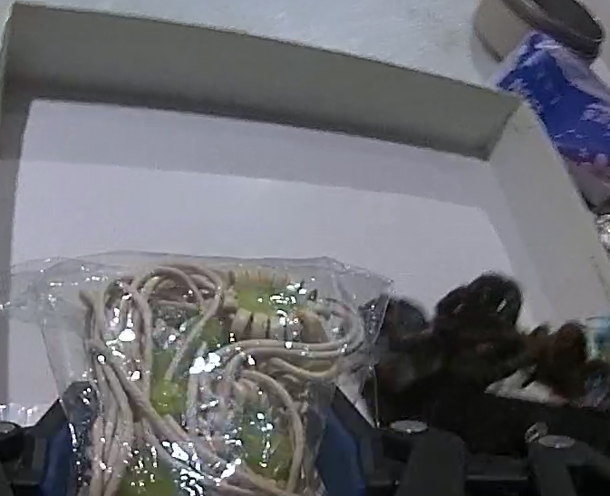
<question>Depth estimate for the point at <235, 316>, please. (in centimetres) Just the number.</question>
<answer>14.6</answer>
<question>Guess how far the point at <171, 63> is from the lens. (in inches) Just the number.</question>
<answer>13.0</answer>
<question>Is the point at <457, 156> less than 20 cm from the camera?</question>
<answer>no</answer>
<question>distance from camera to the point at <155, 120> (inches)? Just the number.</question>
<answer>13.3</answer>
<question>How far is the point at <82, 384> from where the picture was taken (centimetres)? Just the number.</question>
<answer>13.0</answer>
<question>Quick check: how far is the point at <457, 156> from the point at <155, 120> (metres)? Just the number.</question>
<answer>0.199</answer>
